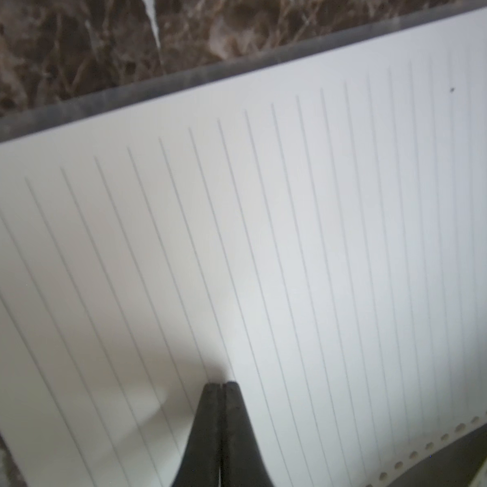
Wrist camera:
Question: Sideways move to line up with the white notebook at (313, 229), please. [cm]
Answer: right: 3.2cm

Question: how far till the fingertips are even with the white notebook at (313, 229)
[cm]
Answer: 2.3cm

Question: Report the white notebook at (313, 229)'s offset above or below the gripper's aim line in the end effector's frame. [cm]
Answer: up: 5.0cm

